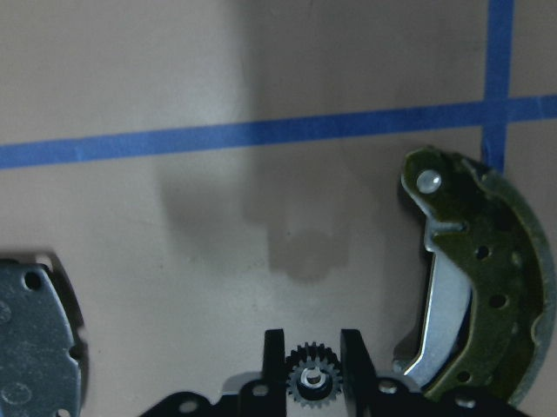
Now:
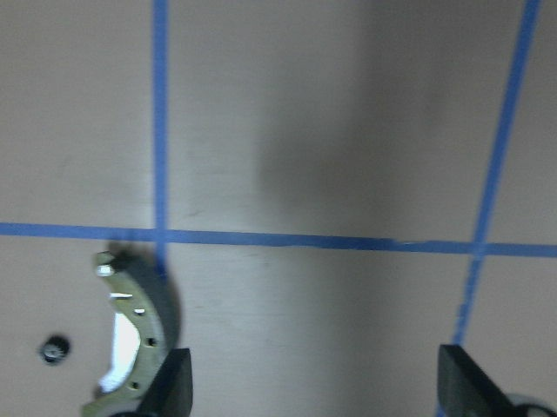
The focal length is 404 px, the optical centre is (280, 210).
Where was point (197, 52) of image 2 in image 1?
out of view
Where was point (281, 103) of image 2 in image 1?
out of view
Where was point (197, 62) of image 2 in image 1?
out of view
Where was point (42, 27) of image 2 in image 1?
out of view
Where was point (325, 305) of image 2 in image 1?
out of view
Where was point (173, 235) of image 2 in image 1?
out of view
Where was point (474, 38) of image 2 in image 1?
out of view
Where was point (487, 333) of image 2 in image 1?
out of view
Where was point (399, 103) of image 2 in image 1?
out of view
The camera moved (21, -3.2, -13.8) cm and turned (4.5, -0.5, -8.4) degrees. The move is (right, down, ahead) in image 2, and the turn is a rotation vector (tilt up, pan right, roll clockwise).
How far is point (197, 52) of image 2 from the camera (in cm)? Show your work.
In image 1: out of view, so can't triangulate
Depth by eye ≈ 27.0 cm
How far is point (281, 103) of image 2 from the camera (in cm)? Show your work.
In image 1: out of view, so can't triangulate
Depth by eye ≈ 27.8 cm
